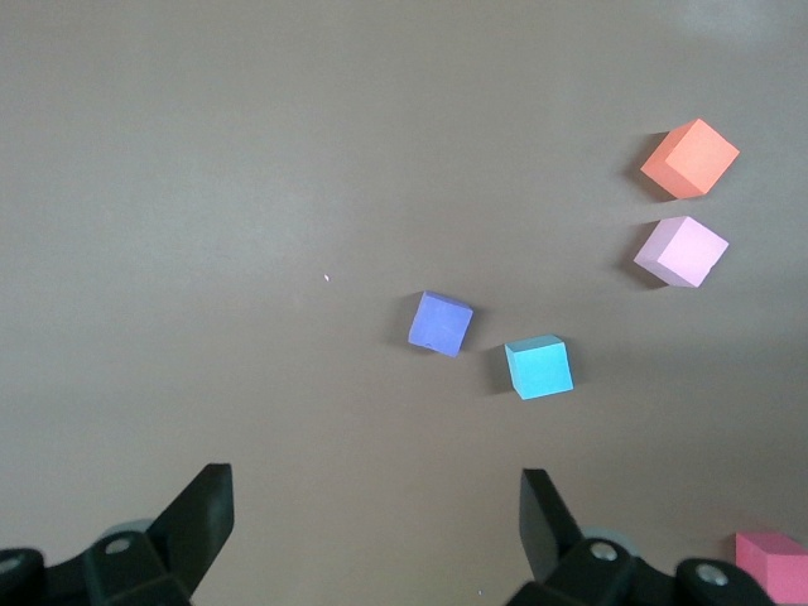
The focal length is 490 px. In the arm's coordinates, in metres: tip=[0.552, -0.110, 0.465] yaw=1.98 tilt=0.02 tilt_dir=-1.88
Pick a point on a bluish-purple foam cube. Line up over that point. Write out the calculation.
Bluish-purple foam cube: at (442, 321)
Where the gripper would land: (405, 328)
Offset right in the picture ≈ 0.045 m
Offset up in the picture ≈ 0.015 m
Picture right, in the arm's axes = (cos(yaw), sin(yaw)) = (cos(1.98), sin(1.98)) = (-0.398, 0.917)
Picture up, in the arm's axes = (-sin(yaw), cos(yaw)) = (-0.917, -0.398)
Move = offset right × picture right + offset up × picture up = 0.045 × (-0.398, 0.917) + 0.015 × (-0.917, -0.398) = (-0.032, 0.035) m
Target = tip + move = (0.552, -0.110) + (-0.032, 0.035) = (0.520, -0.075) m
Distance to move = √((-0.032)² + 0.035²) = 0.047 m
Lined up before the move (within 0.02 m)? 0.047 ≥ 0.02, so no
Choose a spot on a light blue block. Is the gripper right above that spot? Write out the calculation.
Light blue block: at (537, 360)
Where the gripper would land: (405, 328)
Offset right in the picture ≈ 0.157 m
Offset up in the picture ≈ -0.033 m
Picture right, in the arm's axes = (cos(yaw), sin(yaw)) = (cos(1.98), sin(1.98)) = (-0.398, 0.917)
Picture up, in the arm's axes = (-sin(yaw), cos(yaw)) = (-0.917, -0.398)
Move = offset right × picture right + offset up × picture up = 0.157 × (-0.398, 0.917) + (-0.033) × (-0.917, -0.398) = (-0.032, 0.157) m
Target = tip + move = (0.552, -0.110) + (-0.032, 0.157) = (0.520, 0.047) m
Distance to move = √((-0.032)² + 0.157²) = 0.160 m
Lined up (within 0.02 m)? 0.160 ≥ 0.02, so no
